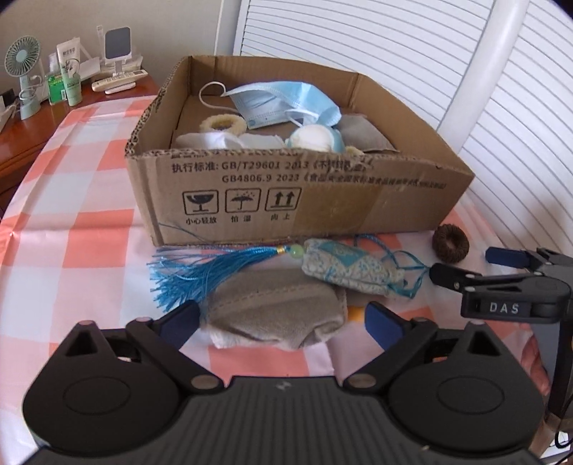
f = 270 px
Which of point x=425, y=344 and point x=475, y=229 is at the greater distance from the camera? My answer is point x=475, y=229.
Along the viewing direction, how far away is point x=335, y=97? Roughly 0.351 m.
Say which is more distant from the camera: point x=224, y=163 or point x=175, y=363. Point x=224, y=163 lies farther out.
